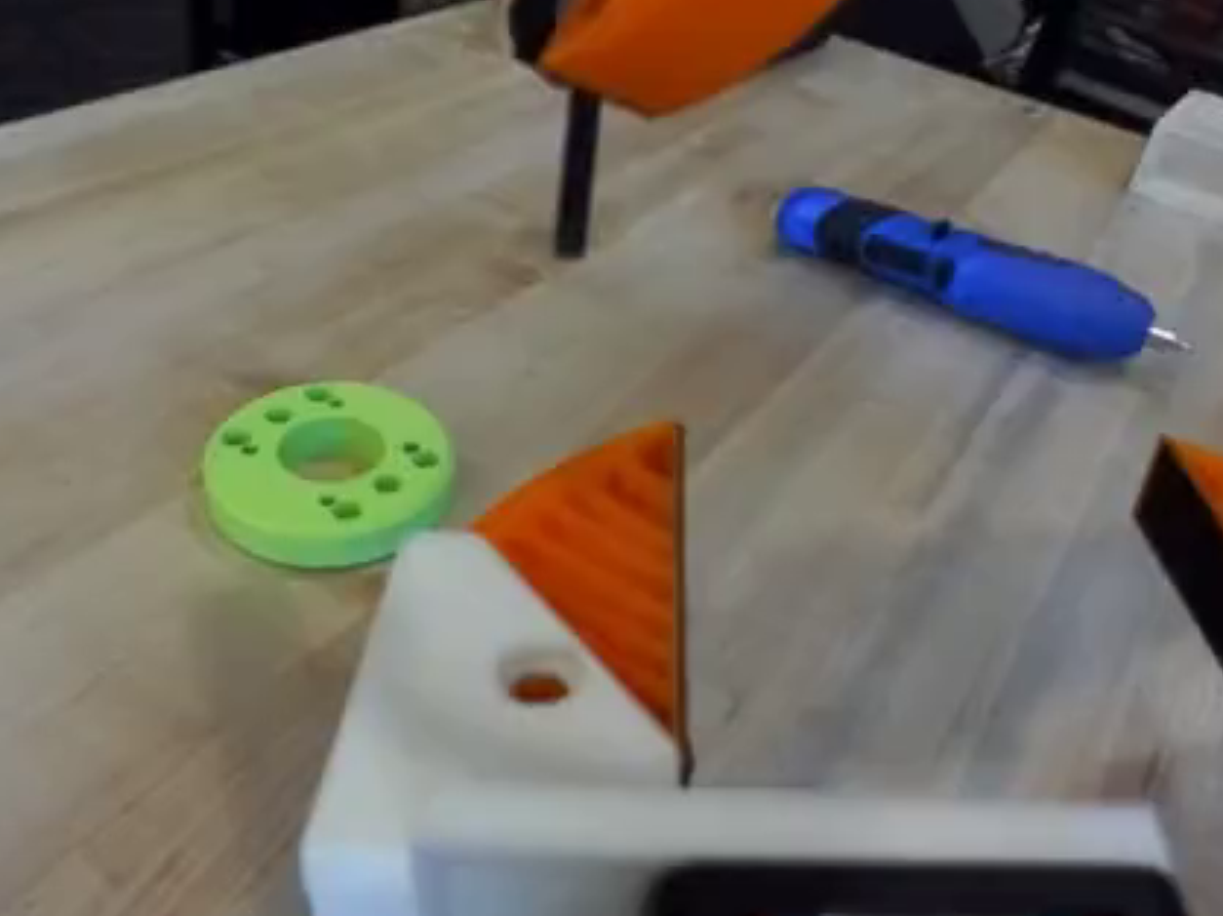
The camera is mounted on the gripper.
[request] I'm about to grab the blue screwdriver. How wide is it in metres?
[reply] 0.046
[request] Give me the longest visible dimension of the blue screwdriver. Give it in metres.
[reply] 0.221
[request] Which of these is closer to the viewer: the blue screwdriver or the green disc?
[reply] green disc
